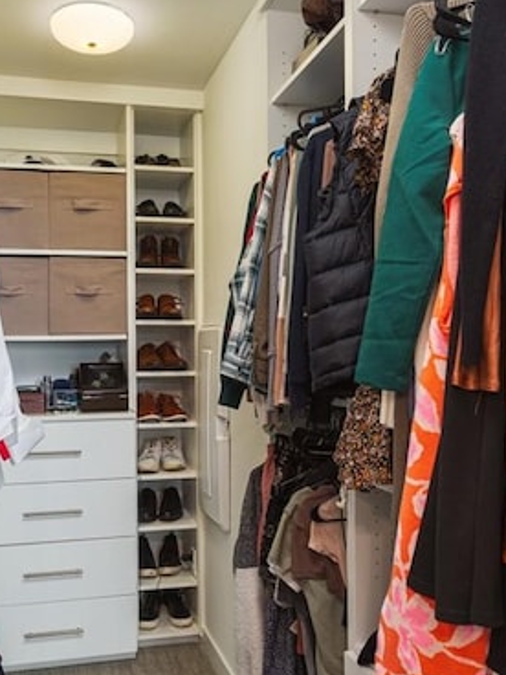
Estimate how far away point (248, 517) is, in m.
1.823
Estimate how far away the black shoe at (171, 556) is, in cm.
290.4
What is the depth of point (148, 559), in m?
2.814
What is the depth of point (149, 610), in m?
2.795
